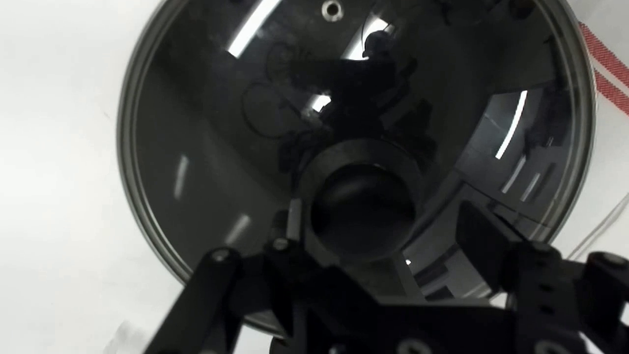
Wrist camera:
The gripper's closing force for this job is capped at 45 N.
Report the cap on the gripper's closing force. 45 N
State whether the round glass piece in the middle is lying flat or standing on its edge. lying flat
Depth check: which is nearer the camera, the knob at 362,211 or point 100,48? the knob at 362,211
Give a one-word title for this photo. Lid
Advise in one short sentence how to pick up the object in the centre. Grip it firmly by its black handle and lift it straight up, taking care not to knock the glass.
